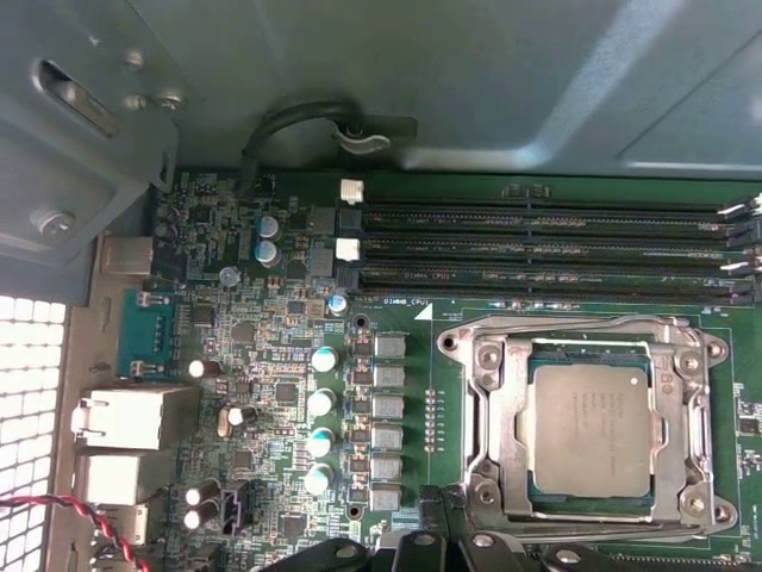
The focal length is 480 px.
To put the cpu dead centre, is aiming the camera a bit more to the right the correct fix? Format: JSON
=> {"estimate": "yes"}
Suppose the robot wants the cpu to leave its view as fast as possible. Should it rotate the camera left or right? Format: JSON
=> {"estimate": "left"}
